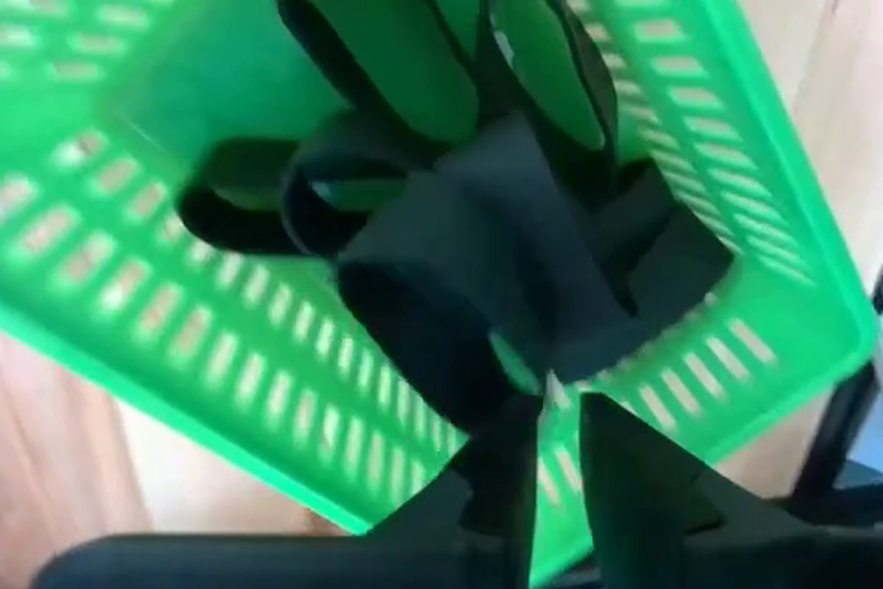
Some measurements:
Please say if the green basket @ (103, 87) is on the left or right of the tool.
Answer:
Left
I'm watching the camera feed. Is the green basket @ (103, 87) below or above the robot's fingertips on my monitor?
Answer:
Above
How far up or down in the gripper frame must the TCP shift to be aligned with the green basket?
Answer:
61 mm up
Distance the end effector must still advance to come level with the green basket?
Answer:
24 mm
